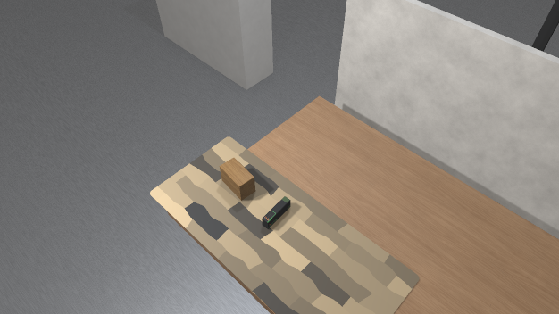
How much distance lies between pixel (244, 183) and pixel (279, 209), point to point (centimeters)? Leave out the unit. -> 11
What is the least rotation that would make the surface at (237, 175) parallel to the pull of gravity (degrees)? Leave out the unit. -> 90
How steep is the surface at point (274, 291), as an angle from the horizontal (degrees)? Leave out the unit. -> 0
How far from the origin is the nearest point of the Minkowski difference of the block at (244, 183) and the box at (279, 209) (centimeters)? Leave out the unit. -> 8
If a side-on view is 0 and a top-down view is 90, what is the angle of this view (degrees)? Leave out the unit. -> 49
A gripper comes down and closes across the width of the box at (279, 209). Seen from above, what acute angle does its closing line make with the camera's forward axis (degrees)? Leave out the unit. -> 50
